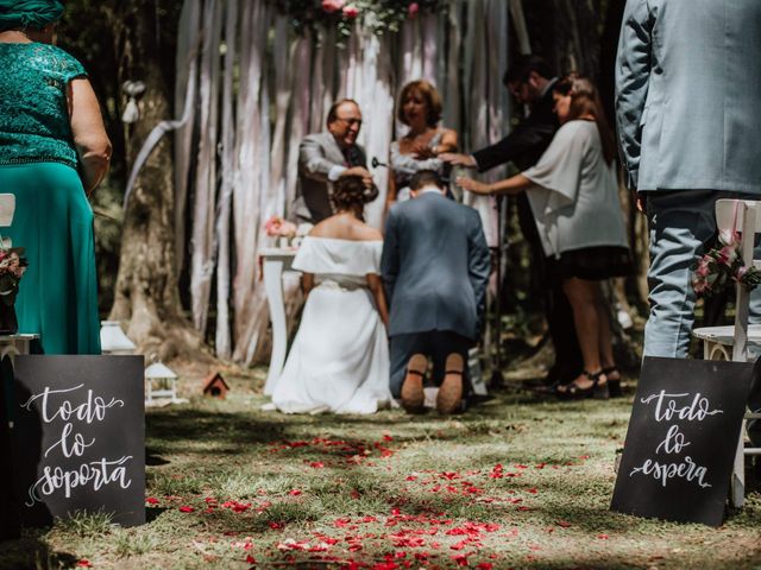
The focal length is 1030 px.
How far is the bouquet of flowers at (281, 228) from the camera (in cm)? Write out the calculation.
Edges: (264, 226), (297, 228)
Physical size ≈ 20.9 cm
Apparent size = √((297 - 264)² + (228 - 226)²) = 33 px
Depth = focal length × physical size / apparent size = 1030 × 20.9 / 33 = 652.3 cm
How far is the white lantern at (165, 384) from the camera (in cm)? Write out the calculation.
Edges: (158, 361), (158, 406)
Physical size ≈ 26.1 cm
Apparent size = 406 - 361 = 45 px
Depth = focal length × physical size / apparent size = 1030 × 26.1 / 45 = 597.4 cm
